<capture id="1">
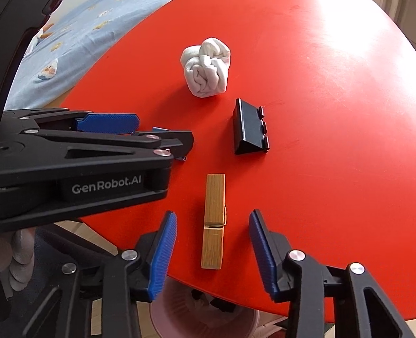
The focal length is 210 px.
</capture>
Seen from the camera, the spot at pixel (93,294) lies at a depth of sixty-three millimetres.
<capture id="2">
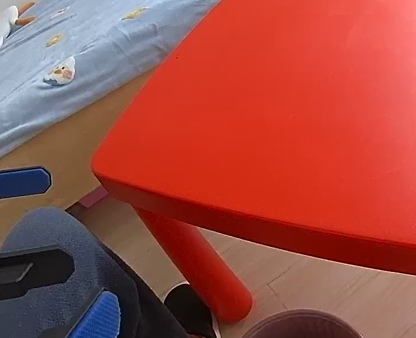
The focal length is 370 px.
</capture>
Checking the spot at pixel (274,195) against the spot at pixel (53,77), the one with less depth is the spot at pixel (274,195).
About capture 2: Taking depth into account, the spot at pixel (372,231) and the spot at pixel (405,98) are one hundred fifty-one millimetres apart.
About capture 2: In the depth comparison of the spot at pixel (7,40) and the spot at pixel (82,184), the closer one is the spot at pixel (82,184).
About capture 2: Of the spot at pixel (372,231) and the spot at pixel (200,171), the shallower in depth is the spot at pixel (372,231).
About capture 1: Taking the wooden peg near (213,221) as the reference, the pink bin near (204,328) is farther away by two hundred ninety-two millimetres.
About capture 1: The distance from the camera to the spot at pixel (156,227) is one hundred thirty-seven millimetres.
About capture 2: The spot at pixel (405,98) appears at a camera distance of three hundred nine millimetres.
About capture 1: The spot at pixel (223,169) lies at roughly one hundred forty-eight millimetres from the camera.
